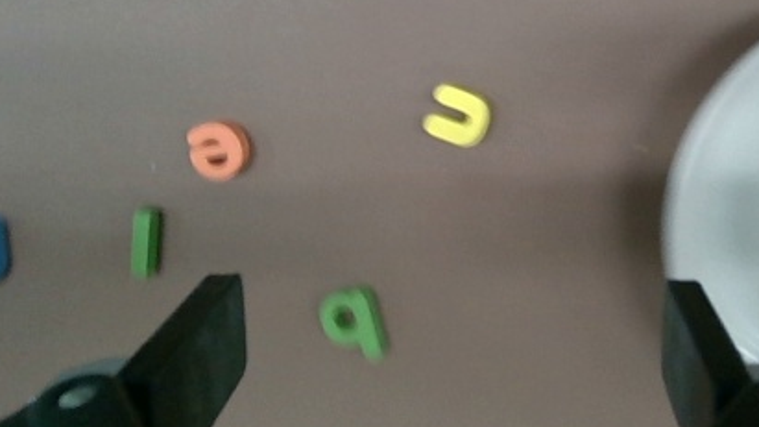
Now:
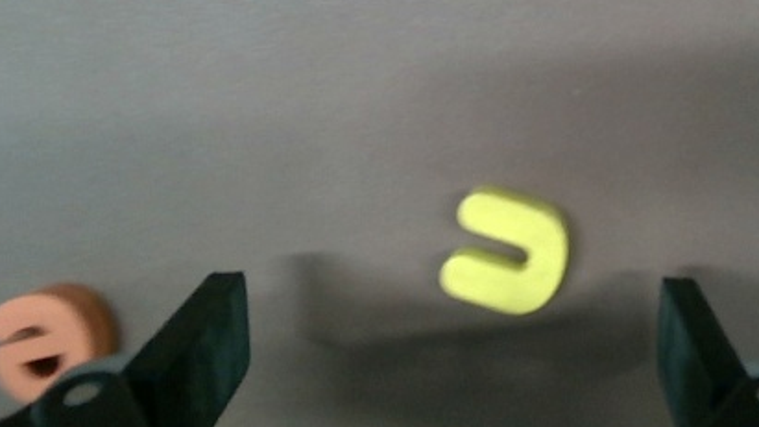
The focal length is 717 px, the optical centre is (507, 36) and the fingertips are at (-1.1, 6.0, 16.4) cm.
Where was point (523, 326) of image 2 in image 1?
[466, 152]
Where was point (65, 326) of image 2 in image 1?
[228, 140]
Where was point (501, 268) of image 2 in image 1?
[455, 123]
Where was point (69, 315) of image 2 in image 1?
[229, 134]
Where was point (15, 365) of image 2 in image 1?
[204, 158]
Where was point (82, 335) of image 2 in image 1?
[236, 145]
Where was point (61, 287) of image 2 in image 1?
[224, 120]
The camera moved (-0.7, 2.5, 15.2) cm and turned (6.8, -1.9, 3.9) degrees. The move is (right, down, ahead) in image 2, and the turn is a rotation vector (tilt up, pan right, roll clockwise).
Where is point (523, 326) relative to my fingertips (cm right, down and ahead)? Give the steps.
Same point in image 1: (466, 152)
Lens distortion: small
Corrected for the turn = (466, 152) rotated by (-6.8, 1.9, -3.9) degrees = (500, 243)
Parallax in y = 243 − 326 = -83 px
Pixels from centre = 243 − 36 = 207 px
Depth = (focal length × move down − pixels from centre × move ahead) / parallax = (717 × 2.5 − 207 × 15.2) / (-83) = (1792.5 − 3146.4) / (-83) = -1353.9 / (-83) = 16.3 cm
Right of the camera = (x − centre x) × depth / focal length = (523 − 507) × 16.3 / 717 = 0.4 cm
Down from the camera = (y − centre y) × depth / focal length = (326 − 36) × 16.3 / 717 = 6.6 cm
Offset = (right, down, depth) − fingertips = (0.4, 6.6, 16.3) − (-1.1, 6.0, 16.4) = (1.5, 0.6, -0.1) cm
Between the fingers? yes
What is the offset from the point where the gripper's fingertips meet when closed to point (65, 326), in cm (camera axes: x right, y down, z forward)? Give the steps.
Same point in image 1: (228, 140)
Lens distortion: small
Corrected for the turn = (228, 140) rotated by (-6.8, 1.9, -3.9) degrees = (259, 245)
Parallax in x = 259 − 65 = 194 px
Pixels from centre = 259 − 507 = -248 px
Depth = (focal length × move right − pixels from centre × move ahead) / parallax = (717 × (-0.7) − (-248) × 15.2) / 194 = (-501.9 − (-3769.6)) / 194 = 3267.7 / 194 = 16.8 cm
Right of the camera = (x − centre x) × depth / focal length = (65 − 507) × 16.8 / 717 = -10.4 cm
Down from the camera = (y − centre y) × depth / focal length = (326 − 36) × 16.8 / 717 = 6.8 cm
Offset = (right, down, depth) − fingertips = (-10.4, 6.8, 16.8) − (-1.1, 6.0, 16.4) = (-9.3, 0.8, 0.4) cm
Between the fingers? no
